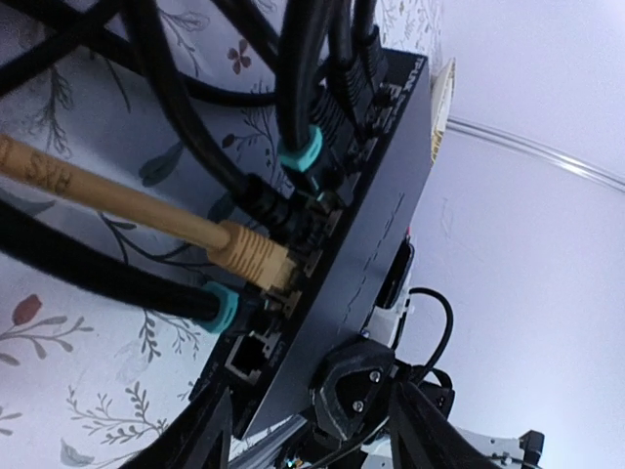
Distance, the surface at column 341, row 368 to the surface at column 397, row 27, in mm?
About 312 mm.

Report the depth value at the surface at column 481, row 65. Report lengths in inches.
About 22.2 in.

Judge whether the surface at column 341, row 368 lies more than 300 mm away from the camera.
No.

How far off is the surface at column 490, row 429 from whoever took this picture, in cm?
About 60.2 cm.

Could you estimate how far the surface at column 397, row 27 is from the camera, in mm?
About 286 mm.

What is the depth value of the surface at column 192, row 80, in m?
About 0.105 m.

